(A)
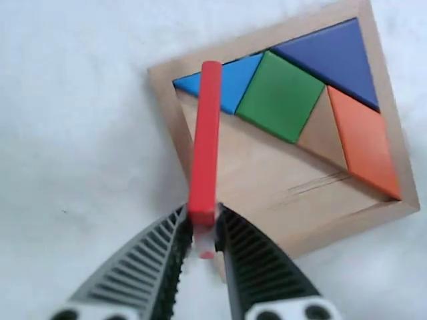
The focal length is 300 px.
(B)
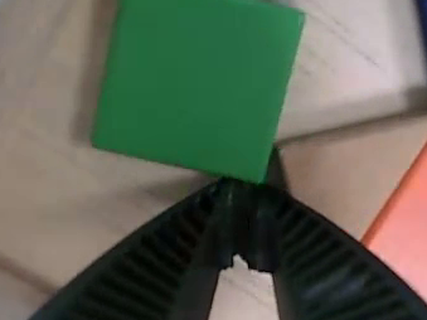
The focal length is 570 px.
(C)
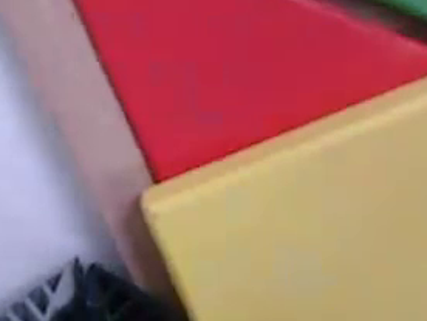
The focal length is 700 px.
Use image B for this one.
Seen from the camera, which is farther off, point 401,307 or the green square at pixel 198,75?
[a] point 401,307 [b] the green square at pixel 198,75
[b] the green square at pixel 198,75
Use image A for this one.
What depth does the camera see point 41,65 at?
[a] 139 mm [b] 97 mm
[a] 139 mm
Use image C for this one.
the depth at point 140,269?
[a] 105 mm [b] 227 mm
[a] 105 mm
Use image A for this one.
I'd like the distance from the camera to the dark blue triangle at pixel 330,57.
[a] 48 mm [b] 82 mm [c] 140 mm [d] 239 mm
[c] 140 mm
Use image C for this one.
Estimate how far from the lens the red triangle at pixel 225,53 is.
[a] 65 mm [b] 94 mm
[b] 94 mm
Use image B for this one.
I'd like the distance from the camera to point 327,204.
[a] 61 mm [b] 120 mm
[b] 120 mm
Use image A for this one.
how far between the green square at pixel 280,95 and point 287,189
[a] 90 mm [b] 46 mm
[b] 46 mm
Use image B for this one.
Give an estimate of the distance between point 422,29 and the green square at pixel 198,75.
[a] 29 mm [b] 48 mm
[b] 48 mm
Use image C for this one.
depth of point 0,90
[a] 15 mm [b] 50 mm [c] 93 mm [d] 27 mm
[c] 93 mm
